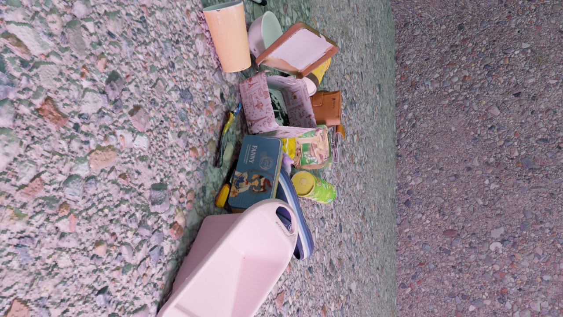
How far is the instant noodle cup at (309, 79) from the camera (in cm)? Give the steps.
Edges: (281, 73), (331, 59)
Actual size ~ 14.3 cm
Apparent size = sqrt((331 - 281)**2 + (73 - 59)**2) = 52 px
Focal length ~ 400 px
Distance from the camera = focal length * actual size / apparent size = 400 * 14.3 / 52 = 110.0 cm
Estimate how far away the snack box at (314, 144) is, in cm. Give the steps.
Edges: (318, 125), (318, 169)
Actual size ~ 12.4 cm
Apparent size = 169 - 125 = 44 px
Distance from the camera = focal length * actual size / apparent size = 400 * 12.4 / 44 = 112.7 cm
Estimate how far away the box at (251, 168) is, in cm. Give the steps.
Edges: (256, 135), (240, 212)
Actual size ~ 16.2 cm
Apparent size = sqrt((256 - 240)**2 + (212 - 135)**2) = 79 px
Distance from the camera = focal length * actual size / apparent size = 400 * 16.2 / 79 = 82.0 cm
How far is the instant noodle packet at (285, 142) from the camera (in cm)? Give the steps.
Edges: (281, 109), (293, 159)
Actual size ~ 13.2 cm
Apparent size = sqrt((293 - 281)**2 + (159 - 109)**2) = 51 px
Distance from the camera = focal length * actual size / apparent size = 400 * 13.2 / 51 = 103.5 cm
